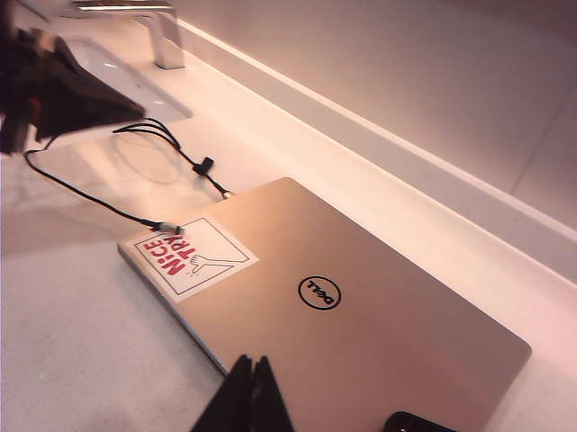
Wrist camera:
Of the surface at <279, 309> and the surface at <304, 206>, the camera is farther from the surface at <304, 206>.
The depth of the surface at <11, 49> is three hundred six millimetres.
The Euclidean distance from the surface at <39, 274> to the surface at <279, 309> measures two hundred twenty millimetres.
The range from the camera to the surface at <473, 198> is five hundred thirty-eight millimetres.
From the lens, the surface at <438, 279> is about four hundred fifty-three millimetres away.
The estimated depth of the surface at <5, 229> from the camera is four hundred nine millimetres.
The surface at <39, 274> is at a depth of three hundred seventy-two millimetres.
